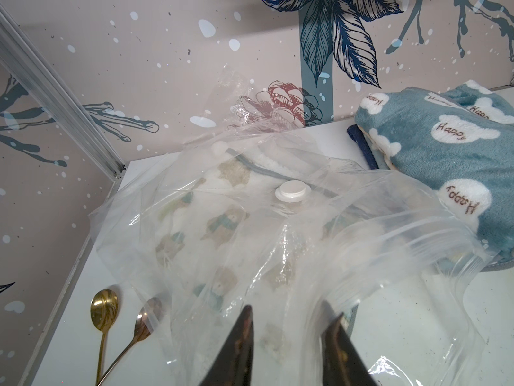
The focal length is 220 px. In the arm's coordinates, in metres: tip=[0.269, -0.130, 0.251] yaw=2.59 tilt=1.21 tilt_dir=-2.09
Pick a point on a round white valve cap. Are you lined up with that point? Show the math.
Round white valve cap: pixel (293, 190)
Going straight down, the gripper lands at: (299, 370)
Error right in the picture ≈ 0.002 m
Error up in the picture ≈ 0.239 m
Picture right, in the arm's axes = (cos(yaw), sin(yaw)) = (cos(2.59), sin(2.59)) = (-0.852, 0.524)
Picture up, in the arm's axes = (-sin(yaw), cos(yaw)) = (-0.524, -0.852)
Move = error right × picture right + error up × picture up = 0.002 × (-0.852, 0.524) + 0.239 × (-0.524, -0.852) = (-0.127, -0.203) m
Target = tip + move = (0.269, -0.130) + (-0.127, -0.203) = (0.142, -0.333) m
Length of the move = √((-0.127)² + (-0.203)²) = 0.239 m
Lined up (within 0.02 m)? 0.239 ≥ 0.02, so no
